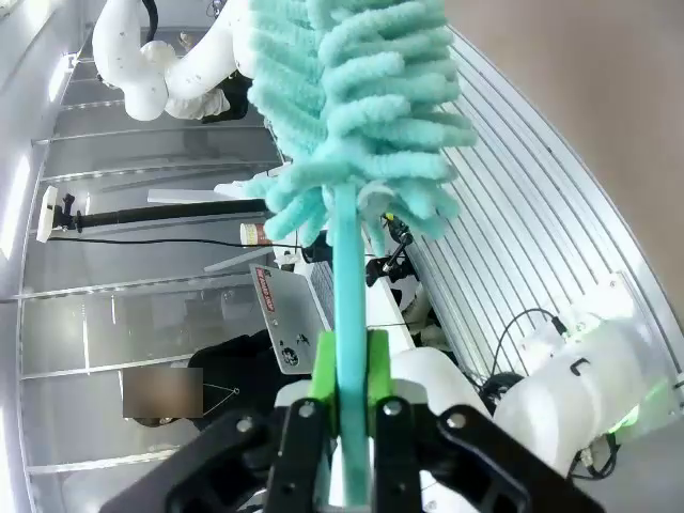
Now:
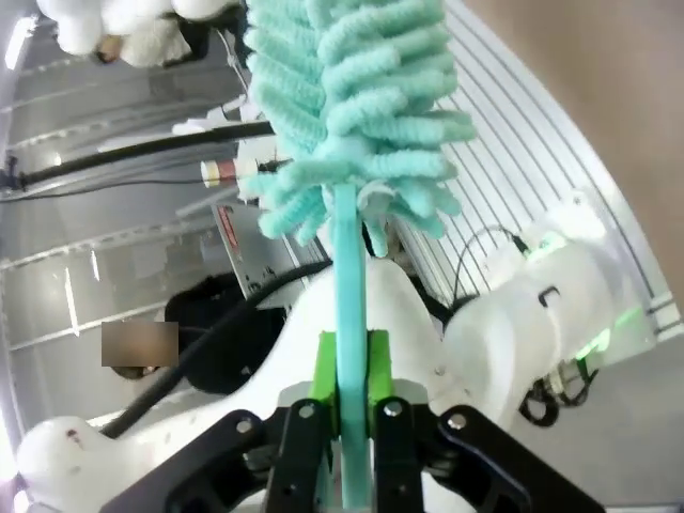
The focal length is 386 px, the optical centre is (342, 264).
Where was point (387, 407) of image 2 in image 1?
on the gripper
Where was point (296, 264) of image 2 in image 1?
hidden
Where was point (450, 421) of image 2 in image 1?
on the gripper
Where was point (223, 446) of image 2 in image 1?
on the gripper
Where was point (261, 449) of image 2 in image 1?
on the gripper
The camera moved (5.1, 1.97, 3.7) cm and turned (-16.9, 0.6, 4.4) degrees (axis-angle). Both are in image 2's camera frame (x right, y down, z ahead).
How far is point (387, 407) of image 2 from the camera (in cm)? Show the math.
Same point in image 1: it moves with the camera, so can't triangulate
Depth by eye ≈ 10.5 cm
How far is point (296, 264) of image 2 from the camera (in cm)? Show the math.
Same point in image 1: hidden, so can't triangulate
Depth by eye ≈ 109.3 cm
